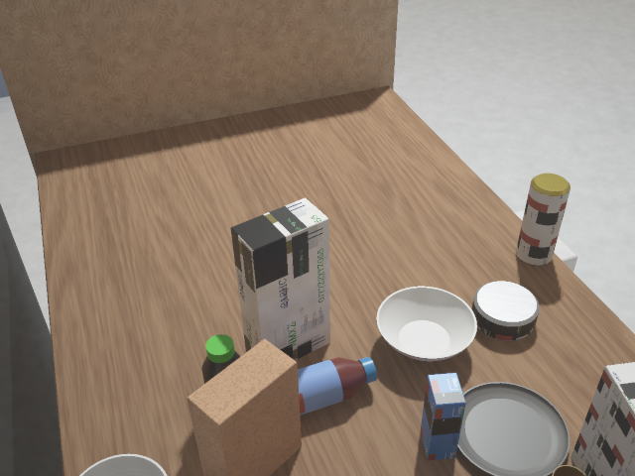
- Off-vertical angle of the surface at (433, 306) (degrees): 42
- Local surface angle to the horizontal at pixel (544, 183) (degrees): 2
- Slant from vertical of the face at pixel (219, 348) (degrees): 89
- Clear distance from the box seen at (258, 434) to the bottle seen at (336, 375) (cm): 0.5
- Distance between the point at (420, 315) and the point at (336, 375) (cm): 17.6
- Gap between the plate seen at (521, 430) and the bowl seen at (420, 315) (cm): 4.3
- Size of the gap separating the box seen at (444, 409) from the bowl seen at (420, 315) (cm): 6.9
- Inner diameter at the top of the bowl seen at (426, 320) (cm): 12.1
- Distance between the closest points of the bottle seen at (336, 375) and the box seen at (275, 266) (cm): 3.3
